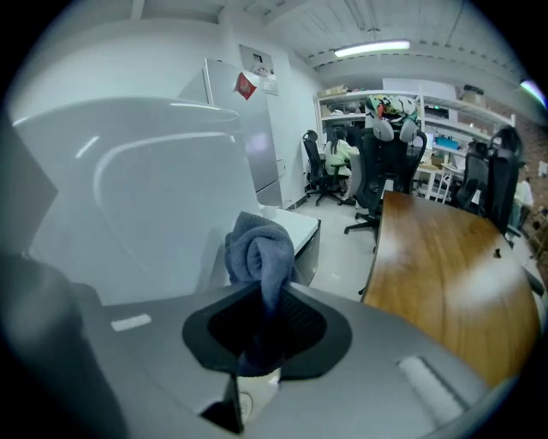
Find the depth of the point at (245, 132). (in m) 0.70
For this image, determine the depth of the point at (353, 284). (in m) 0.89
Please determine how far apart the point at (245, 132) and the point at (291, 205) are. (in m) 1.28
